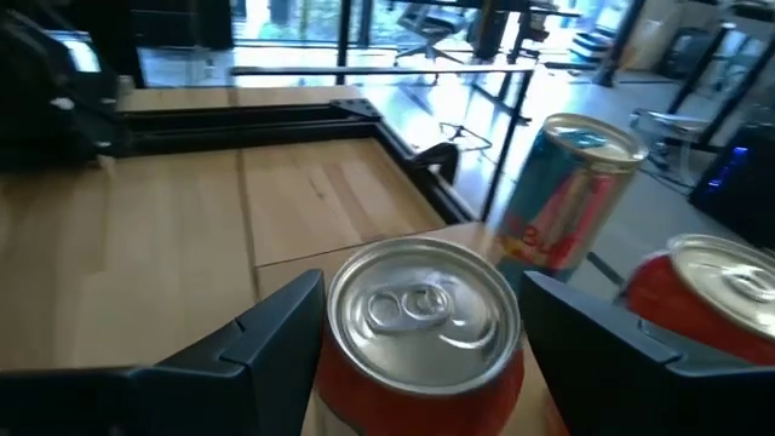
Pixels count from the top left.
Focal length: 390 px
find the forward offset of the red cola can at pixel (698, 290) from the fingertips along the approach axis
Report lengths in millimetres. Tell me briefly.
23mm along the approach axis.
If I wanted my jaws lined up with the red cola can at pixel (698, 290), how far would I slide sideways, in millimetres? Tell me briefly.
Probably 95mm to the right.
